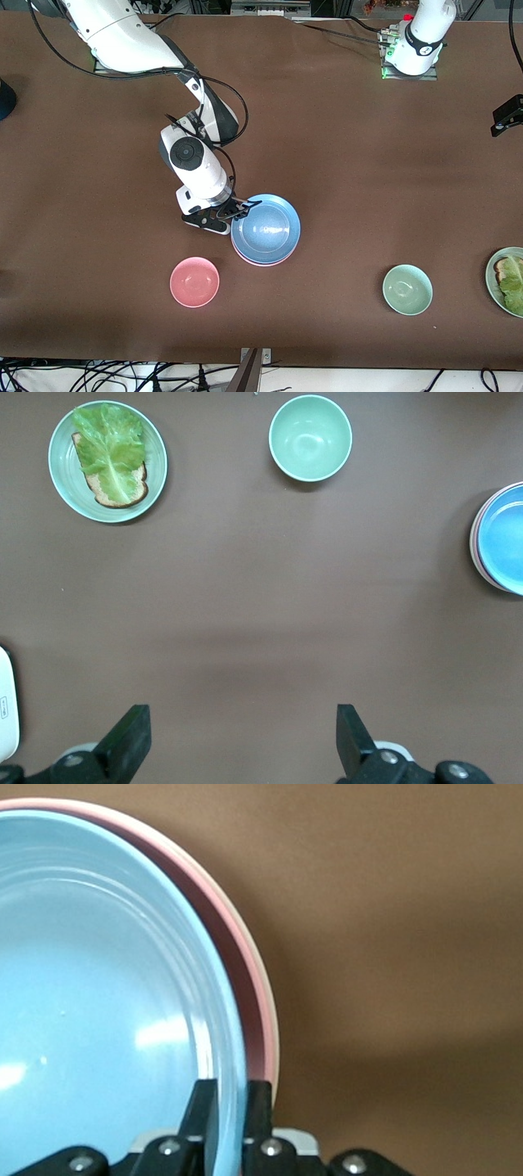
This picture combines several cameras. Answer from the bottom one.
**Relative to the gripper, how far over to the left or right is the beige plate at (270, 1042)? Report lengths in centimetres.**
right: 1.2 centimetres

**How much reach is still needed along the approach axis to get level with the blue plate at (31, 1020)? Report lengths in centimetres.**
1.1 centimetres

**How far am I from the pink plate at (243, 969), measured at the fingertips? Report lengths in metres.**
0.048 metres

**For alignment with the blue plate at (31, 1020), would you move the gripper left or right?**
left

